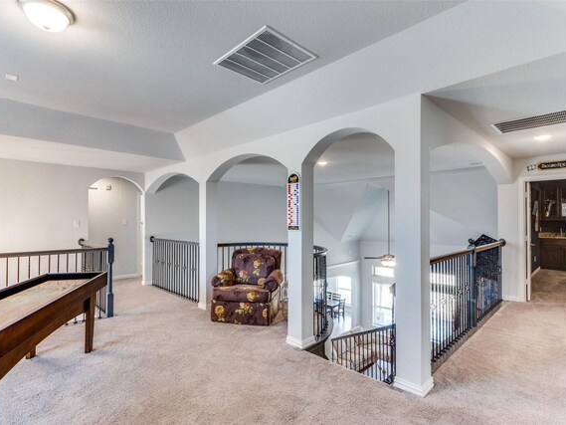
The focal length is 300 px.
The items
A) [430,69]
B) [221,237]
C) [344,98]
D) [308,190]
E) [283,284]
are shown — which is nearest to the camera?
[430,69]

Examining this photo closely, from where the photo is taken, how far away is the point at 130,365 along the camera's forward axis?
2860 millimetres

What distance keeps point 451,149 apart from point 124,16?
4.23m

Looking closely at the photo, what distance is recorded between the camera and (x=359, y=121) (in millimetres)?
2903

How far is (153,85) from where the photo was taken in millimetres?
2953

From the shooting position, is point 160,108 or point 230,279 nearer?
point 160,108

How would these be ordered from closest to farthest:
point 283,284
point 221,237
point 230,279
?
point 230,279
point 283,284
point 221,237

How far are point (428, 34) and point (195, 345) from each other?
3.55m

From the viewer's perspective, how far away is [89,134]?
12.9 feet

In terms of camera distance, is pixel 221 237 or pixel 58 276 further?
pixel 221 237

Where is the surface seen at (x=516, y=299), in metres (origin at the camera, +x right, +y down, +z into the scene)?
(3.94, 1.46, 5.17)

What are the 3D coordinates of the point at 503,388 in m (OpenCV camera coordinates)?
(1.85, 1.47, 2.56)

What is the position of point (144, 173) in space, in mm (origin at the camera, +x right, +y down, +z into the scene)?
(-2955, -830, 6390)

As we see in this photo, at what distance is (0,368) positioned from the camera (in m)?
1.63

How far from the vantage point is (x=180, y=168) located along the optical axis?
5361 mm

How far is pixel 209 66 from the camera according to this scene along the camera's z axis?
2.59 m

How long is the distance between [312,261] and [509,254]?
12.9 feet

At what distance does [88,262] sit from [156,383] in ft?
12.2

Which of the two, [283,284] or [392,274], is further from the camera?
[392,274]

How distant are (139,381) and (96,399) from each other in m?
0.34

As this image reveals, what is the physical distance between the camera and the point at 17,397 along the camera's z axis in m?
2.33

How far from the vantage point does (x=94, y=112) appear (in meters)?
3.72

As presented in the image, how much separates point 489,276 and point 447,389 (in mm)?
2974
